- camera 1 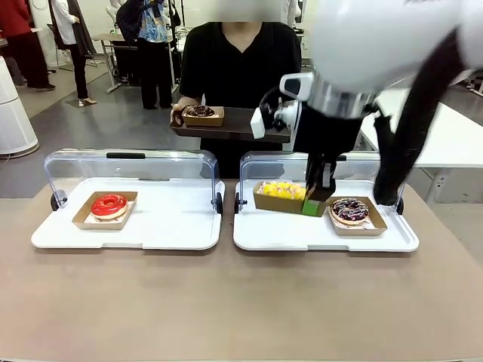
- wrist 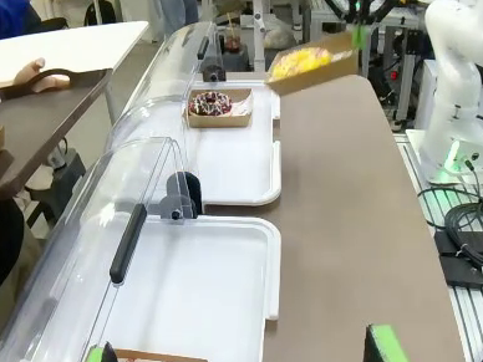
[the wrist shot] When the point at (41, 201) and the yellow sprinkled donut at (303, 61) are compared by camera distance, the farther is the point at (41, 201).
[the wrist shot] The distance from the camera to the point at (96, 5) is 136.5 inches.
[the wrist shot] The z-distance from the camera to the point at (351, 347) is 20.4 inches.
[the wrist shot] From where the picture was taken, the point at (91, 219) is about 17.7 inches away.
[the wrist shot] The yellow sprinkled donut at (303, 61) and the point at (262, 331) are 15.5 inches apart.
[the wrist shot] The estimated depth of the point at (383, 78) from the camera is 106.8 inches.
